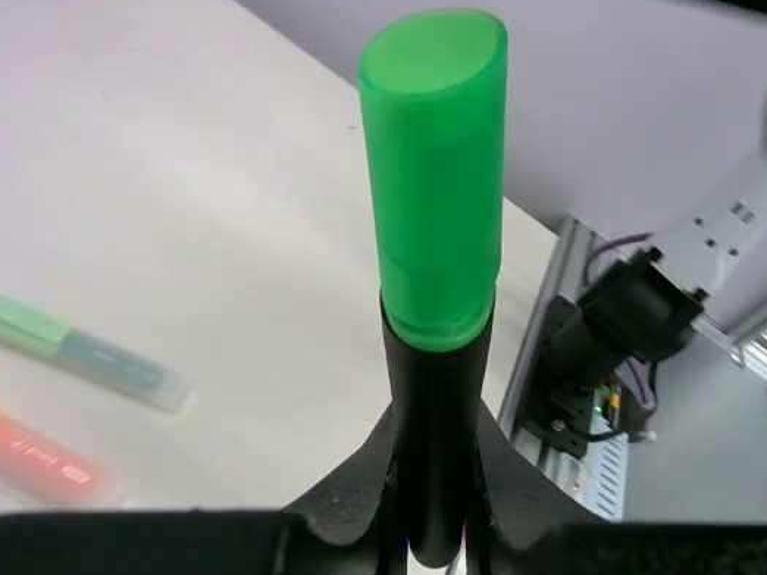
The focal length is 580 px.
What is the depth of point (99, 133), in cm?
44.5
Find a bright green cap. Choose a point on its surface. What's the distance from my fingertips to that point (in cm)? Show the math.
Where the fingertips would meet: pixel (435, 411), depth: about 14.9 cm
Bright green cap: pixel (431, 72), depth: about 5.6 cm
Ahead = object depth - fingertip depth = 5.6 - 14.9 = -9.3 cm
Right of the fingertips: about 0.1 cm
Down from the fingertips: about -4.4 cm
Straight-line distance = sqrt(ahead^2 + right^2 + down^2) = sqrt((-9.3)^2 + 0.1^2 + (-4.4)^2) = 10.3 cm
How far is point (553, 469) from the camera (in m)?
0.475
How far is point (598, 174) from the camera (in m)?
0.746
